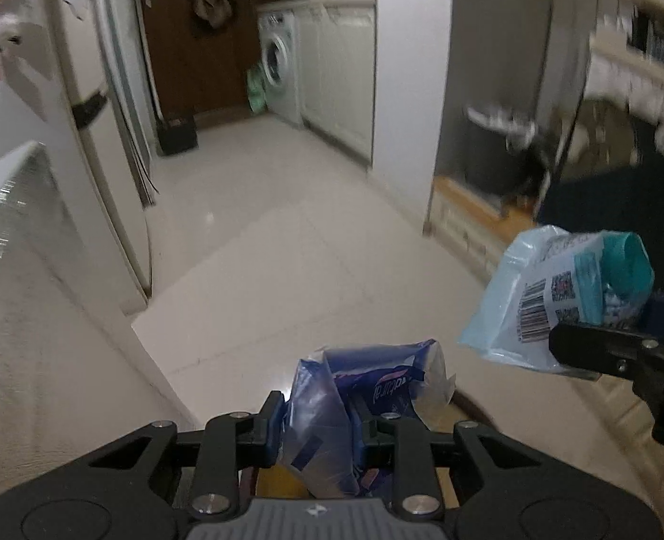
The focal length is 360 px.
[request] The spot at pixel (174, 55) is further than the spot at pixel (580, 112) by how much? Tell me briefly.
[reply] By about 1.522m.
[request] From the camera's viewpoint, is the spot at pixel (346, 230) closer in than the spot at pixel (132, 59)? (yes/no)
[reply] yes
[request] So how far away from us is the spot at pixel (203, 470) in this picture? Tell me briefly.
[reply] 0.067m or so.
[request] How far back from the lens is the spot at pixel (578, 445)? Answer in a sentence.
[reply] The spot at pixel (578, 445) sits about 0.726m away.
